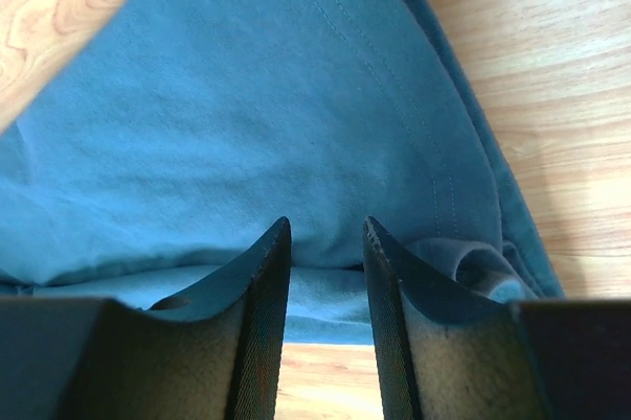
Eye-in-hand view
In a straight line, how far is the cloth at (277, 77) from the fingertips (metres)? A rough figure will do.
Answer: That's about 0.05 meters.
